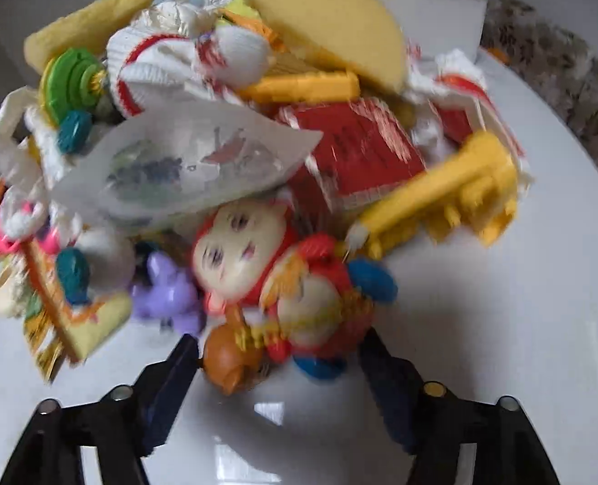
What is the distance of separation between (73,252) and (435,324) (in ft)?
0.550

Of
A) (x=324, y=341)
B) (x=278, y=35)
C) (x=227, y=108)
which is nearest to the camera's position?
(x=227, y=108)

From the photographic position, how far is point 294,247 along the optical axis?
10.1cm

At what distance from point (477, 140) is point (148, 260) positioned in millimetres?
160

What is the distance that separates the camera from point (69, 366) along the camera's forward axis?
0.418 ft

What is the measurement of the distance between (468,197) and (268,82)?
100 mm

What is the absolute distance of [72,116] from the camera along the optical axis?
0.082 metres

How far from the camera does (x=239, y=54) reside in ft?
0.254

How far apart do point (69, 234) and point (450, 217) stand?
17.9 centimetres

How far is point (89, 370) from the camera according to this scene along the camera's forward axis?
12.6 centimetres

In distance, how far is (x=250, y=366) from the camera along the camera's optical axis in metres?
0.096

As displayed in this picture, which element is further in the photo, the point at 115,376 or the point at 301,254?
the point at 115,376

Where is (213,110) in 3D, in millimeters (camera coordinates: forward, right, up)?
(62, -21, 33)

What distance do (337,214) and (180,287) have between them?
0.255ft

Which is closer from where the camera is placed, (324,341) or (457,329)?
(324,341)

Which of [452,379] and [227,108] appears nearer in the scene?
[227,108]

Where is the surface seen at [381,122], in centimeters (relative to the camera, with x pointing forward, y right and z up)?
(11.3, 3.7, 5.4)

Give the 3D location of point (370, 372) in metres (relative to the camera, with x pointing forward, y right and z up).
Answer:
(0.090, 0.026, -0.046)

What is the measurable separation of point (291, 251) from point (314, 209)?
1.9 centimetres

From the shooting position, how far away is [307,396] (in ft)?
0.374

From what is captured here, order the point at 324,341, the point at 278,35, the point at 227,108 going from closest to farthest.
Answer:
the point at 227,108 → the point at 324,341 → the point at 278,35

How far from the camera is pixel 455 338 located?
0.119 metres

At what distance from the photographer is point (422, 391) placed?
69 mm
